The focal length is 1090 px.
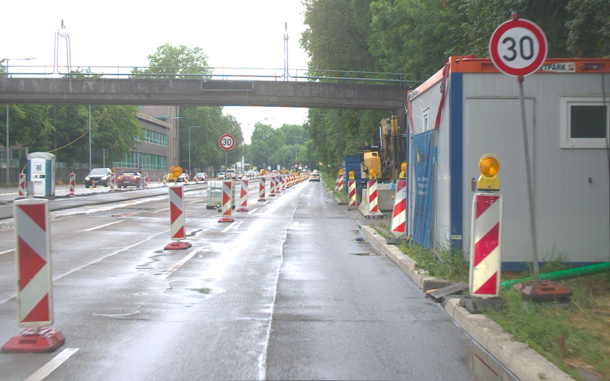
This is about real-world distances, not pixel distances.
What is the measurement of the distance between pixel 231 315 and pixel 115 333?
5.40 ft

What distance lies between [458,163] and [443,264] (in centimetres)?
171

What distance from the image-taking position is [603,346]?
812cm

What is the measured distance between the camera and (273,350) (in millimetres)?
9279

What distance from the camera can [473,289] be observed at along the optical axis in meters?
11.5

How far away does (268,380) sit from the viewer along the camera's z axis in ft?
26.0

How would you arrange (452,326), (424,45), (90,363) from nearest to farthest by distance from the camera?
(90,363)
(452,326)
(424,45)

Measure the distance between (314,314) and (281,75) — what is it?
41.0 metres

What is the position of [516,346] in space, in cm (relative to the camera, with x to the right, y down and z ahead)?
(176, 131, 895)

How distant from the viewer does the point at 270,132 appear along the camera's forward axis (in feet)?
135

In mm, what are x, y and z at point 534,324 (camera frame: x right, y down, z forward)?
(2086, 1235, 9799)

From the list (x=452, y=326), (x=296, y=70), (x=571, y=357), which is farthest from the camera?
(x=296, y=70)

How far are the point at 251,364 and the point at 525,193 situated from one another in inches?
262

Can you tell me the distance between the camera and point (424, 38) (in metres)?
36.1

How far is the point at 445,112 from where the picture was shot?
51.8ft

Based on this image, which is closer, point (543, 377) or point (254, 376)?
point (543, 377)

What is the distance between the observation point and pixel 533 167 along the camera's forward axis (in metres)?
14.2

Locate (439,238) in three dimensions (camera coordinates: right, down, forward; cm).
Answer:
(203, 77, 1619)

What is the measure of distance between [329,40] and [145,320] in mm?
55260

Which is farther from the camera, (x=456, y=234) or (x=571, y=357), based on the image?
(x=456, y=234)

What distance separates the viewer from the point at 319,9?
66.6 meters

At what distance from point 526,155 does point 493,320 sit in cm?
424

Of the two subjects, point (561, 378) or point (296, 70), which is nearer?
point (561, 378)
